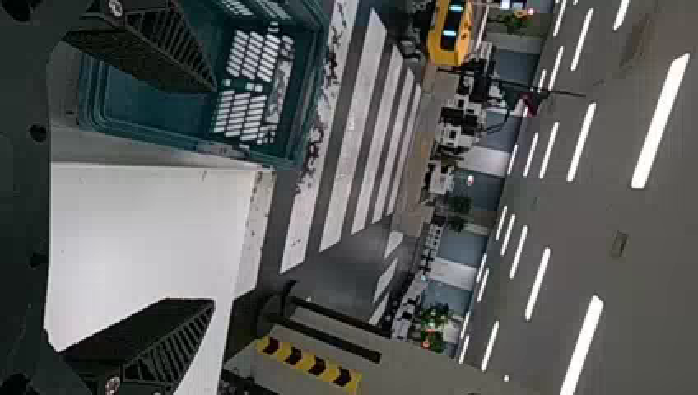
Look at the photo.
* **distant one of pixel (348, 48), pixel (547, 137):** pixel (547, 137)
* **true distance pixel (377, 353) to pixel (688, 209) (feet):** 8.2
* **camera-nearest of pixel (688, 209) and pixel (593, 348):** pixel (688, 209)
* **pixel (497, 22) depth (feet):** 45.2
